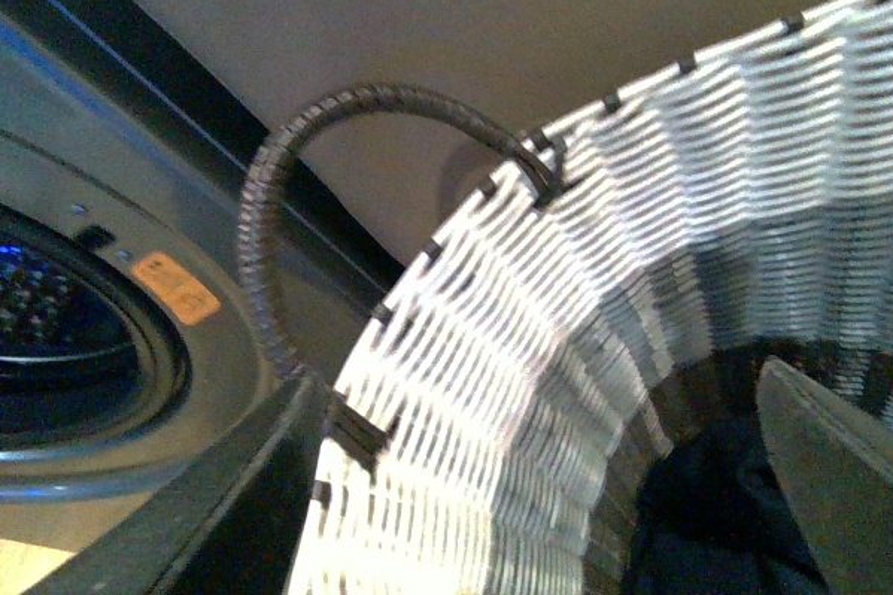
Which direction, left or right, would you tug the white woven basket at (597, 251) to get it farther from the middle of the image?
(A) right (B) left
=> A
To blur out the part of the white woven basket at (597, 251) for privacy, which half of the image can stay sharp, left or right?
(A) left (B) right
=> A
